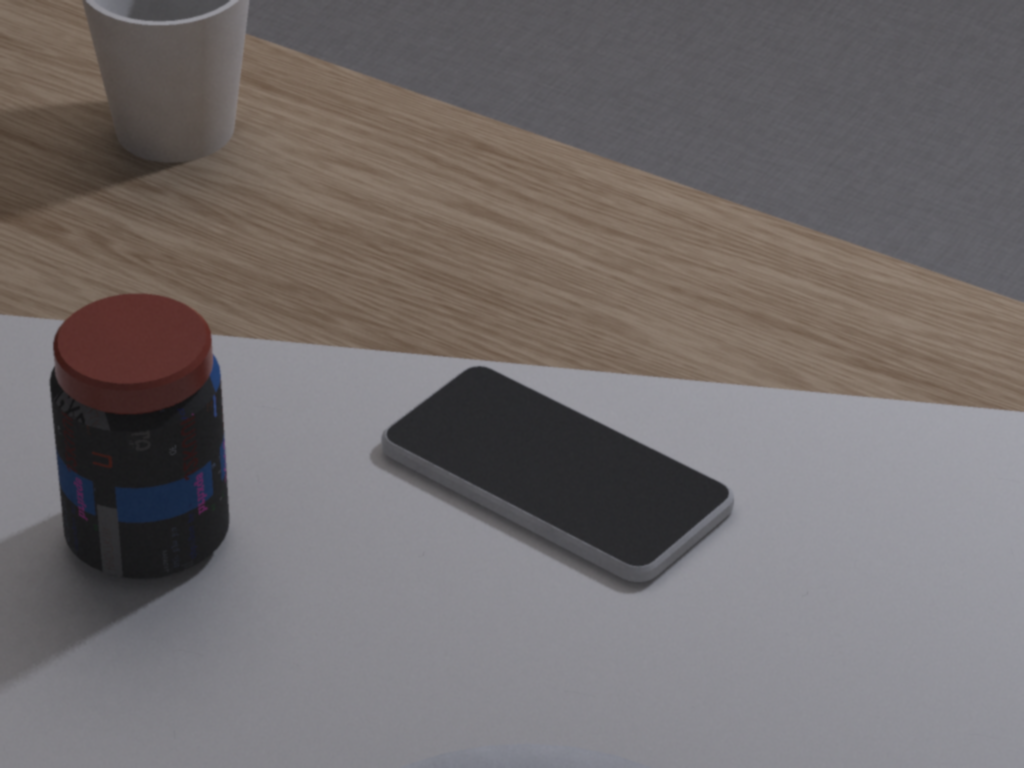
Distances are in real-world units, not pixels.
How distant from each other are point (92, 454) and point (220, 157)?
30.7 centimetres

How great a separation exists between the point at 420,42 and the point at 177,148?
61.60 inches

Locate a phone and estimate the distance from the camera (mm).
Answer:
(558, 473), 1562 mm

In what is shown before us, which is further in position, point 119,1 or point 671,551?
point 119,1

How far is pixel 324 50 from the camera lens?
10.787ft

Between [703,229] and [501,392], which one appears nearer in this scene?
[501,392]

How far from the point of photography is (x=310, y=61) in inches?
71.59

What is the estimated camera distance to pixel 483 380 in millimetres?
1610

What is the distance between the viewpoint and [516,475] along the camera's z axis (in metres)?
1.56

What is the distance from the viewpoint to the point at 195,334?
4.867 feet

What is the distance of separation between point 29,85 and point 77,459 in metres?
0.36

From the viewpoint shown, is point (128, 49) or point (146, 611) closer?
point (146, 611)

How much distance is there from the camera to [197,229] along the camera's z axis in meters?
1.71

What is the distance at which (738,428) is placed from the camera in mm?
1598

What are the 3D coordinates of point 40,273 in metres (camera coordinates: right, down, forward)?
(-0.208, -0.049, 1.685)

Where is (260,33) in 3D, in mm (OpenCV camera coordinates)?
(-218, -304, 3309)

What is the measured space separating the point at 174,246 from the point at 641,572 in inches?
12.05

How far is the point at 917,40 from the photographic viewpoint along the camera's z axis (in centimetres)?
330.0
